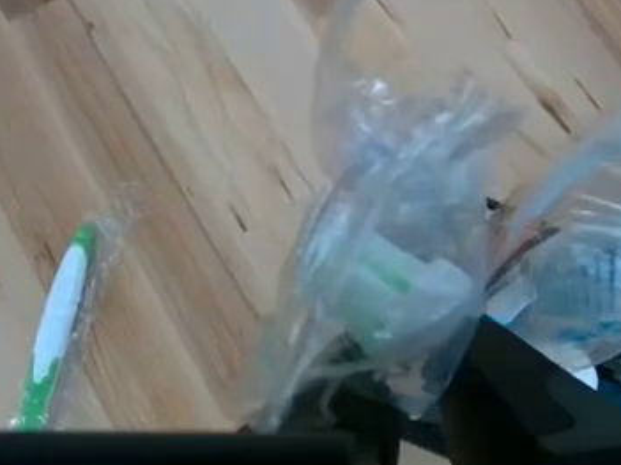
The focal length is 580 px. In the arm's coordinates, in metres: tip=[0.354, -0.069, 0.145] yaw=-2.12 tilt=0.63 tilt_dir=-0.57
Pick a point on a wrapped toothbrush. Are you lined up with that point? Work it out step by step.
Wrapped toothbrush: at (391, 280)
Where the gripper would land if lowered vertically: (385, 350)
Error right in the image ≈ -0.007 m
Error up in the image ≈ 0.003 m
Image right, in the arm's axes = (cos(yaw), sin(yaw)) = (cos(-2.12), sin(-2.12)) = (-0.522, -0.853)
Image up, in the arm's axes = (-sin(yaw), cos(yaw)) = (0.853, -0.522)
Move = error right × image right + error up × image up = -0.007 × (-0.522, -0.853) + 0.003 × (0.853, -0.522) = (0.006, 0.004) m
Target = tip + move = (0.354, -0.069) + (0.006, 0.004) = (0.360, -0.065) m
Length of the move = √(0.006² + 0.004²) = 0.007 m
Lined up (within 0.02 m)? 0.007 < 0.02, so yes
